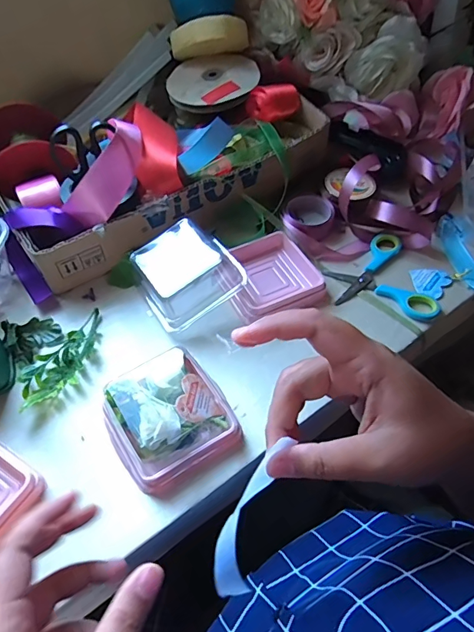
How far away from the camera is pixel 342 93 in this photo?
59.7 cm

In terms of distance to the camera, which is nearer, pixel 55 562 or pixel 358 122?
pixel 55 562

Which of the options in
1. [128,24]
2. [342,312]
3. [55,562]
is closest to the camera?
[55,562]

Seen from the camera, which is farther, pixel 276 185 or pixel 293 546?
pixel 276 185

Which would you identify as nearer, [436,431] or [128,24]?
[436,431]

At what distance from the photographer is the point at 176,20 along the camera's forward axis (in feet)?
1.912

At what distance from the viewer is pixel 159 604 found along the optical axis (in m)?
0.406

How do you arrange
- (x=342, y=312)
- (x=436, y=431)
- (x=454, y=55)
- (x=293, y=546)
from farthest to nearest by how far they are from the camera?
(x=454, y=55) → (x=342, y=312) → (x=293, y=546) → (x=436, y=431)

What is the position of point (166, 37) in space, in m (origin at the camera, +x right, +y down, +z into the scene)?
(-0.092, -0.364, 0.588)

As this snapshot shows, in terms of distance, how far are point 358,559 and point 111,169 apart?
38.8 cm

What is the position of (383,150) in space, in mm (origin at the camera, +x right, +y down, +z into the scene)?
(189, -213, 572)

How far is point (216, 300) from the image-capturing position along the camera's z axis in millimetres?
428

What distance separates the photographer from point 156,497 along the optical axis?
0.335m

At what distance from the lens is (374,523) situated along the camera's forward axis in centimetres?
33.4

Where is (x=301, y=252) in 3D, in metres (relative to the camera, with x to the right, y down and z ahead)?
(0.068, -0.067, 0.462)

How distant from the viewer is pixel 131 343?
431mm

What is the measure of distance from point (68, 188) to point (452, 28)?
23.52 inches

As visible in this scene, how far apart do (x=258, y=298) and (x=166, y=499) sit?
0.210 metres

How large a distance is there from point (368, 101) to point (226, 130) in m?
0.225

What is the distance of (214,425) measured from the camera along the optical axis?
1.168 ft

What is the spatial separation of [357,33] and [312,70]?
6.8 centimetres

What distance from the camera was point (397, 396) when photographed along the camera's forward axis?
222 millimetres

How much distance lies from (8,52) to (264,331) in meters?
0.530
